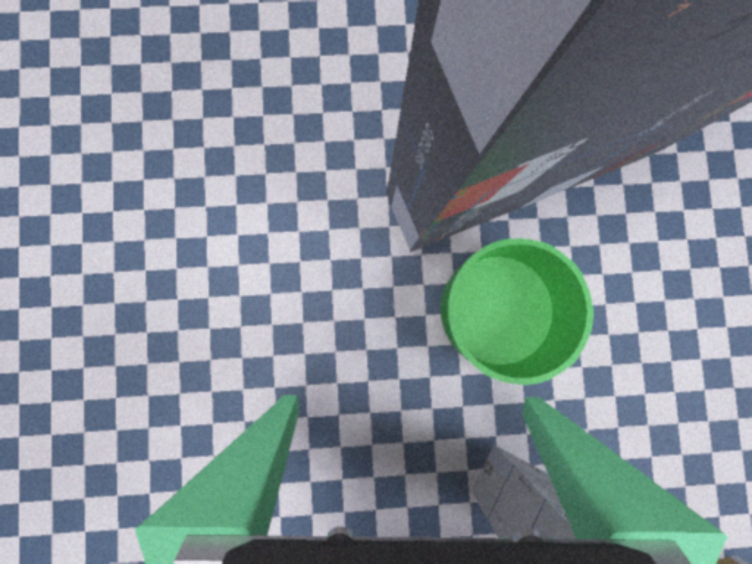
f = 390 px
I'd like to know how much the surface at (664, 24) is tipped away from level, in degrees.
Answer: 90
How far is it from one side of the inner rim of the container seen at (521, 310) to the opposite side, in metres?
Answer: 0.053
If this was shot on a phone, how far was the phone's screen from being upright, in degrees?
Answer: 86
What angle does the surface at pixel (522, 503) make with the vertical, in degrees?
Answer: 0
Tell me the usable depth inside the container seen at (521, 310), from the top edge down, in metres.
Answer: 0.026
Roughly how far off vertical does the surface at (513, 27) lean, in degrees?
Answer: 0
